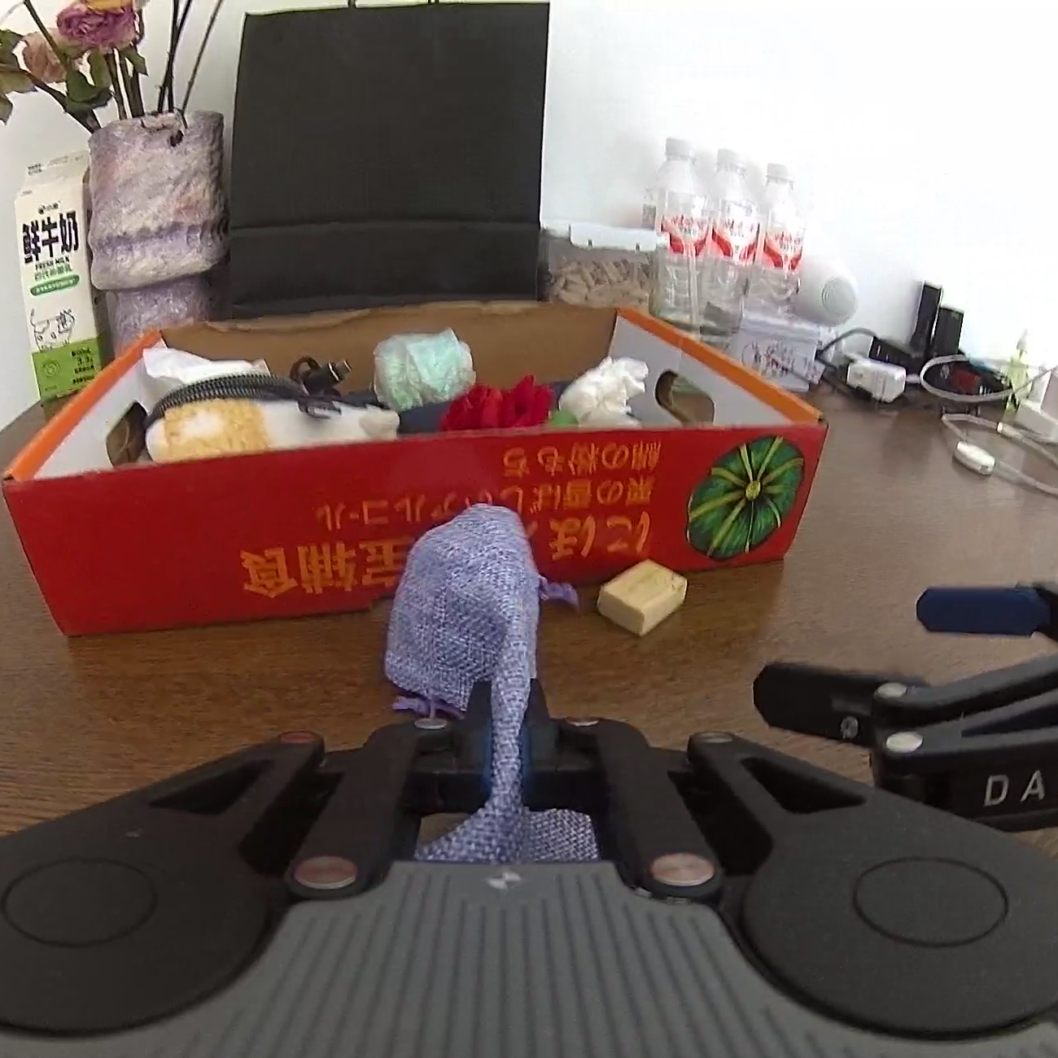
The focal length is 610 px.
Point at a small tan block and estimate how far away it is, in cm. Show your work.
Position in the image: (642, 597)
Opposite edges: (622, 572), (663, 620)
Span in pixels = sqrt((663 - 622)^2 + (620 - 572)^2) = 63 px
Actual span: about 2.4 cm
Depth = focal length * actual span / span in pixels = 610 * 2.4 / 63 = 23.2 cm
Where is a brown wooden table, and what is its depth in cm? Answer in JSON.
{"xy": [837, 520], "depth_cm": 31.1}
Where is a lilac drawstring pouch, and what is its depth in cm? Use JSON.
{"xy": [467, 619], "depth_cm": 15.6}
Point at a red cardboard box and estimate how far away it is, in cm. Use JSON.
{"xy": [186, 553], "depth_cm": 19.0}
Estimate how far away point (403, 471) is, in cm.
19.5
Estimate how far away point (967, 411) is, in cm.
56.6
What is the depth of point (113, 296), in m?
0.425
